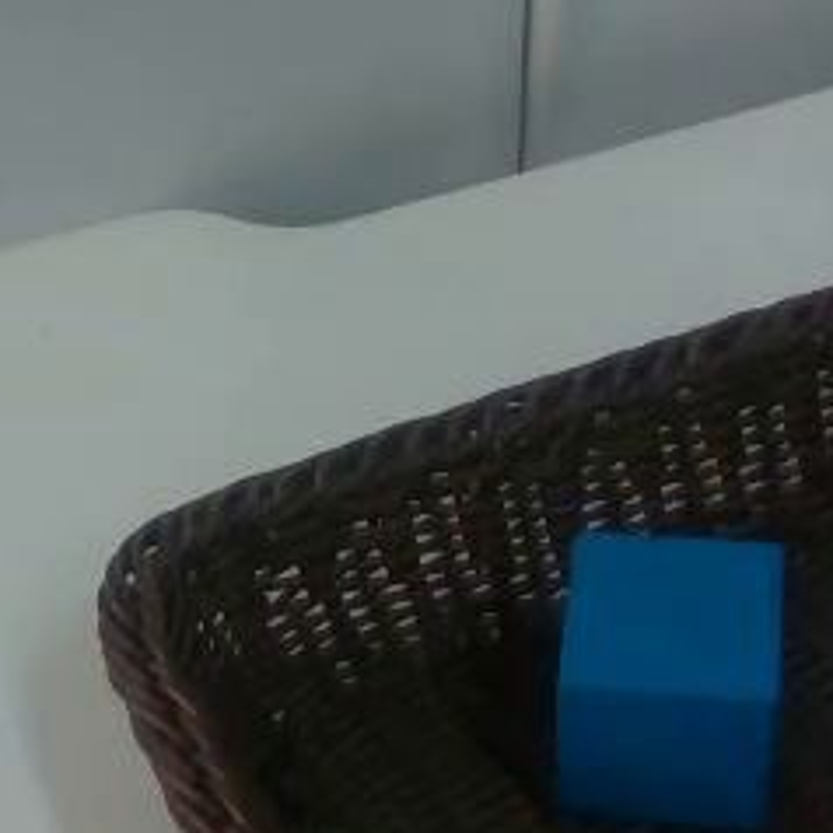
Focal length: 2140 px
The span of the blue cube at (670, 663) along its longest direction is 7 centimeters.
